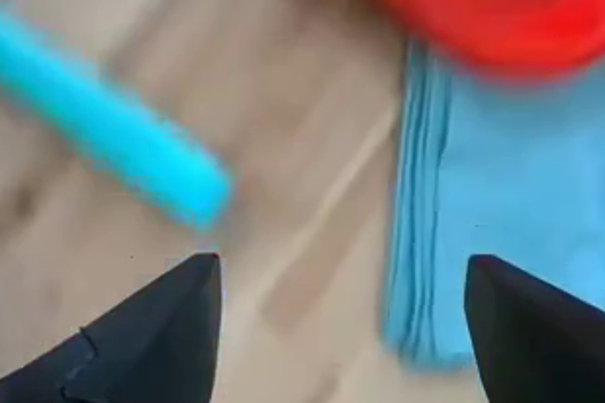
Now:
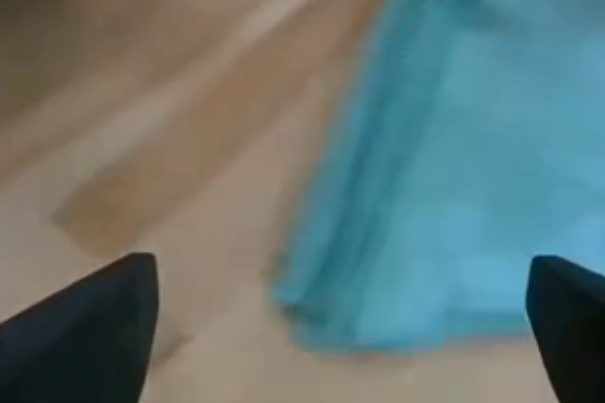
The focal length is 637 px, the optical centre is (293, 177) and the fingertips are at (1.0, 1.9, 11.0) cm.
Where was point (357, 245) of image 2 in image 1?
[423, 299]
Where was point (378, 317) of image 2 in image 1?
[446, 344]
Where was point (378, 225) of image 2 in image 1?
[432, 285]
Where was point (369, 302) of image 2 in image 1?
[444, 334]
